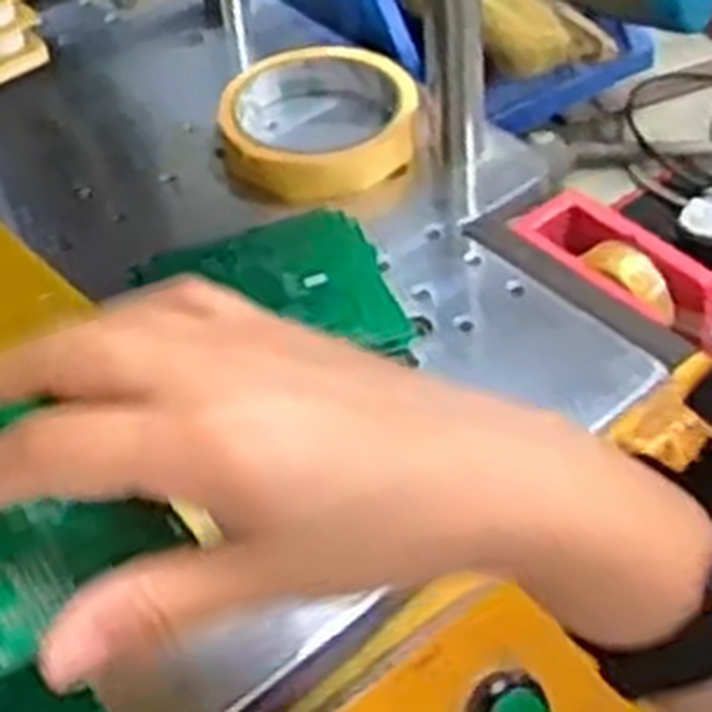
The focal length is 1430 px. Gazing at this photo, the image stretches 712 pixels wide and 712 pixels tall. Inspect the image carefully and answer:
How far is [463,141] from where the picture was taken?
64.0 centimetres

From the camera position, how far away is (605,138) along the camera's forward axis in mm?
772

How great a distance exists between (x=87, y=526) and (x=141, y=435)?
0.044 meters

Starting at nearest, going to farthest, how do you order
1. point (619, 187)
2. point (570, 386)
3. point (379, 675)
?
point (379, 675) → point (570, 386) → point (619, 187)

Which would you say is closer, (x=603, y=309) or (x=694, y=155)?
(x=603, y=309)

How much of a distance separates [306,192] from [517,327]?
0.118 meters

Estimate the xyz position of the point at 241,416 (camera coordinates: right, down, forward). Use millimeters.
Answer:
(-27, 14, 348)

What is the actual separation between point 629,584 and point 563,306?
21.5 cm

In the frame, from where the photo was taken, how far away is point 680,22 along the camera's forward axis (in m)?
0.709

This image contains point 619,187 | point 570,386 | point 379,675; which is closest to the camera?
point 379,675

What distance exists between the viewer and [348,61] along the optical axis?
668 mm

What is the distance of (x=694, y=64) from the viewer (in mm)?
836

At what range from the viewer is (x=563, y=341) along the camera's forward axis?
55.6 centimetres

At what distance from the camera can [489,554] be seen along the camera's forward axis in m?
0.360

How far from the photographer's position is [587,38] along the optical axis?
710 millimetres

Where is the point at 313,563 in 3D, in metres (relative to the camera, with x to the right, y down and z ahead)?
(-0.010, 0.050, 0.354)

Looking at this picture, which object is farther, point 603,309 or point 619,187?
point 619,187

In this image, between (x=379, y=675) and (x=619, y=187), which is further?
(x=619, y=187)

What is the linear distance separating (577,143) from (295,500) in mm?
463

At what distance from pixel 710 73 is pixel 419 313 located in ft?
1.123

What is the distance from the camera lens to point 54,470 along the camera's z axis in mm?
357

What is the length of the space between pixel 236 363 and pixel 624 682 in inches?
5.38

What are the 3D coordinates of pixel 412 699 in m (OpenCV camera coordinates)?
(0.018, 0.108, 0.465)
